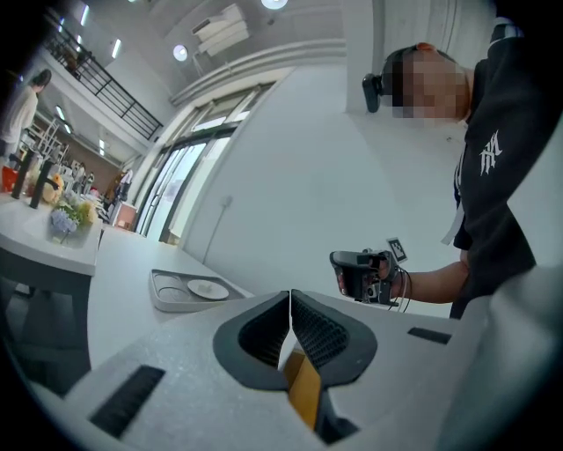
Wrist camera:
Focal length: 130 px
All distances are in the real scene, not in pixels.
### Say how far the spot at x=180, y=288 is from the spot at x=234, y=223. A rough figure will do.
approx. 0.65 metres

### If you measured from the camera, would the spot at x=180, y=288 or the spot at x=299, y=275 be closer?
the spot at x=180, y=288

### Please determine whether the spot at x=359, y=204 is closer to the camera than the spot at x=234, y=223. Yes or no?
yes

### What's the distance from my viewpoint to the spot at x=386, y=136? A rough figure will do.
approx. 0.85 metres

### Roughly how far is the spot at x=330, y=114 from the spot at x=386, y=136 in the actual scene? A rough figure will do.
approx. 0.60 metres

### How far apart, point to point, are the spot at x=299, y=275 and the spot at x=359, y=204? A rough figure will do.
approx. 0.56 metres

